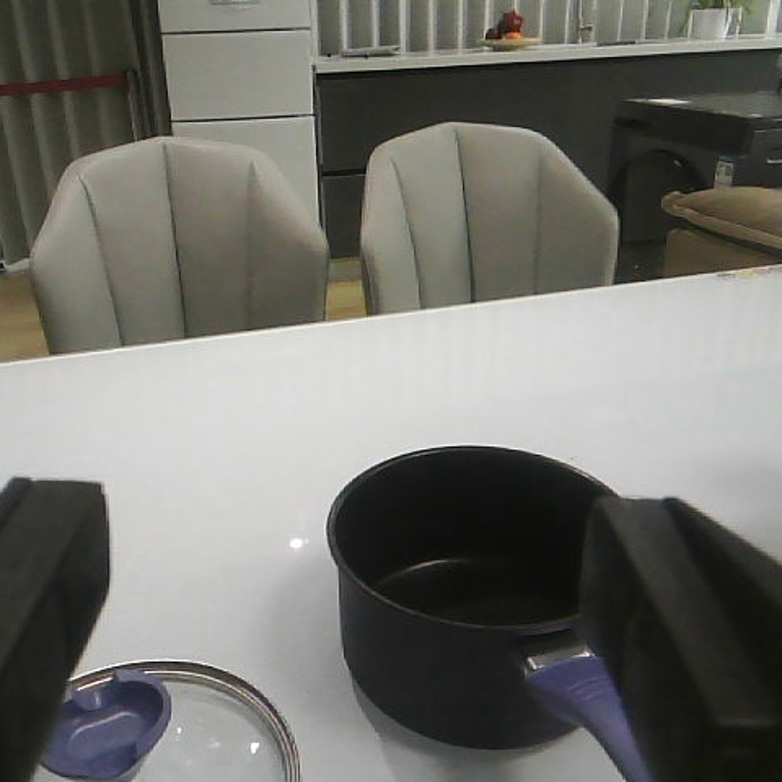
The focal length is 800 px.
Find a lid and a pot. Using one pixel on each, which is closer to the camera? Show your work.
Lid: at (227, 733), depth ≈ 42.2 cm
Pot: at (455, 541), depth ≈ 52.5 cm
Comparison: 42.2 < 52.5
Answer: lid
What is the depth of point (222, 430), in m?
0.726
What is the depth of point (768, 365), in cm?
81.4
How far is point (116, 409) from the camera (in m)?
0.771
